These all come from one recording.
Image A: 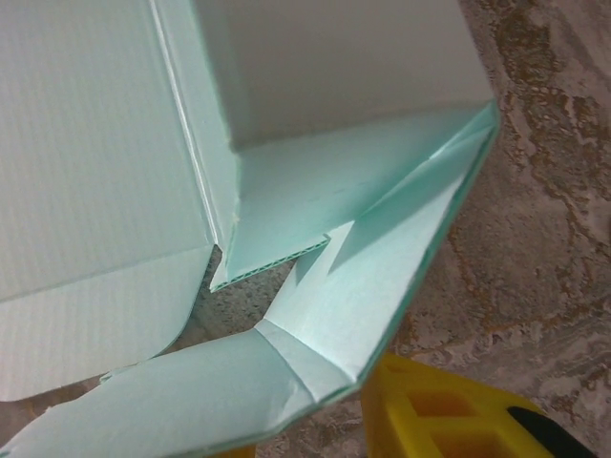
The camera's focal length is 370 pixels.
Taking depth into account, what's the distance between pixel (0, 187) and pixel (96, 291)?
Approx. 5.2 centimetres.
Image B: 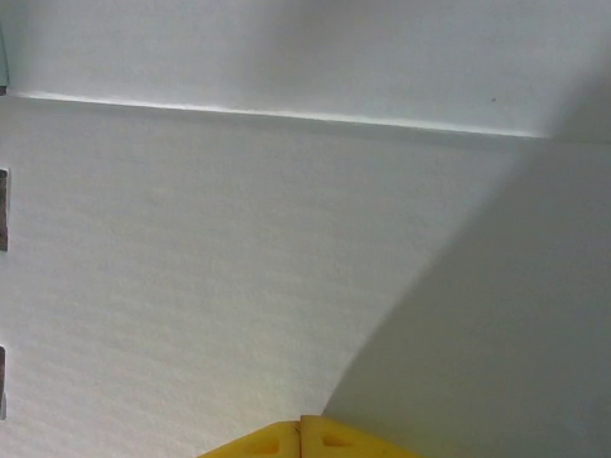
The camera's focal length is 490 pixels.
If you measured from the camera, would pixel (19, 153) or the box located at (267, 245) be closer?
The box located at (267, 245).
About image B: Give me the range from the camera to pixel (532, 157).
Approx. 7.8 centimetres.
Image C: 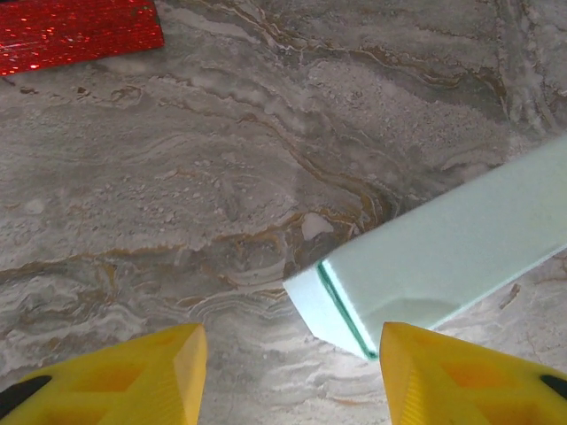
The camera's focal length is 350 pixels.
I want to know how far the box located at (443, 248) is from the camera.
Approx. 13.4 centimetres.
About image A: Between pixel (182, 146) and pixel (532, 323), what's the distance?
Approx. 16.0 centimetres.
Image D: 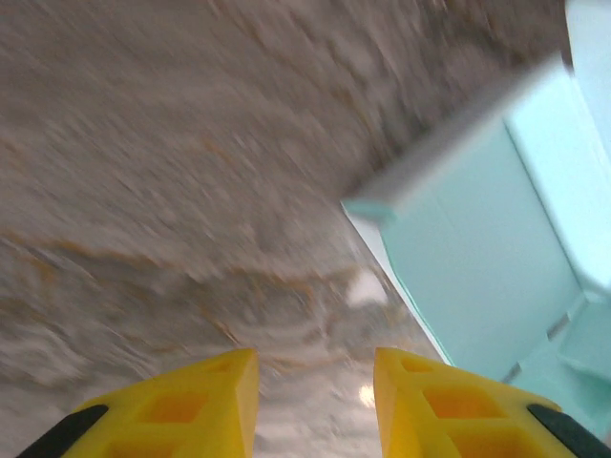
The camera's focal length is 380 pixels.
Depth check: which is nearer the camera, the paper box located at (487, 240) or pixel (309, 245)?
Pixel (309, 245).
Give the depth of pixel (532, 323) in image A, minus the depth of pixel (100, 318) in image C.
-5.4 centimetres.
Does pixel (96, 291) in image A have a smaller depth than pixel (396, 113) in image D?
Yes.
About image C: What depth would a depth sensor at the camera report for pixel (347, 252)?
Approx. 12.9 centimetres.
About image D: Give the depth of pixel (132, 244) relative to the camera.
Approx. 14.6 centimetres.
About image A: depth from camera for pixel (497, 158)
Approx. 16.1 centimetres.
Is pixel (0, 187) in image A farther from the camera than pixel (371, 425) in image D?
No.
